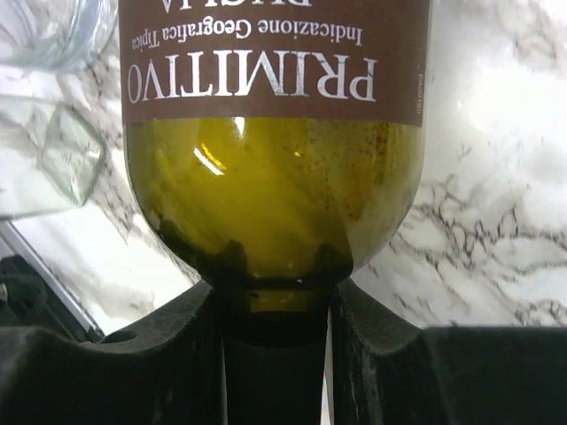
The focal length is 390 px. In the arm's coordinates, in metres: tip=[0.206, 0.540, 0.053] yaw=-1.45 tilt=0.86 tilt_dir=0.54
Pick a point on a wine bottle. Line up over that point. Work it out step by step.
Wine bottle: pixel (273, 195)
Spot straight below the gripper: (315, 248)
Error right in the picture ≈ 0.029 m, after correcting for the viewing angle (in raw pixels, the point is left of the landing spot)
Error up in the picture ≈ 0.030 m
Picture right, in the arm's axes = (cos(yaw), sin(yaw)) = (cos(-1.45), sin(-1.45)) = (0.121, -0.993)
Picture up, in the arm's axes = (-sin(yaw), cos(yaw)) = (0.993, 0.121)
Move = error right × picture right + error up × picture up = 0.029 × (0.121, -0.993) + 0.030 × (0.993, 0.121) = (0.033, -0.025) m
Target = tip + move = (0.206, 0.540) + (0.033, -0.025) = (0.239, 0.515) m
Length of the move = √(0.033² + (-0.025)²) = 0.041 m
Already lined up (within 0.02 m)? 0.041 ≥ 0.02, so no
